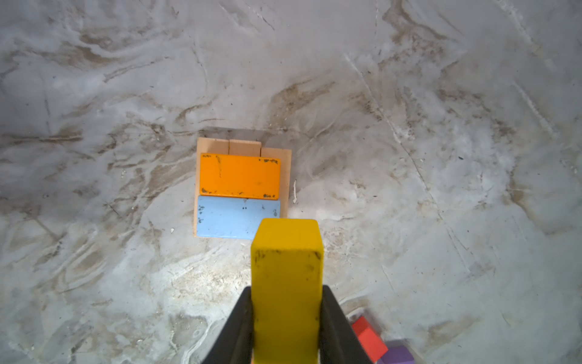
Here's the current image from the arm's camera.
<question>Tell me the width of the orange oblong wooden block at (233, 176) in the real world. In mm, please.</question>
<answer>28mm.</answer>
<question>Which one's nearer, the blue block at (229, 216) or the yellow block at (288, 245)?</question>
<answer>The yellow block.</answer>
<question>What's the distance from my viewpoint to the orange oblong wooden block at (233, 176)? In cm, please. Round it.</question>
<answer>15cm.</answer>
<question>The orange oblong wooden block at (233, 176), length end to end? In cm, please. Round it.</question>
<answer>6cm.</answer>
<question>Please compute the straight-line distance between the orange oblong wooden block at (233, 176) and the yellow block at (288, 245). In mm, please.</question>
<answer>85mm.</answer>
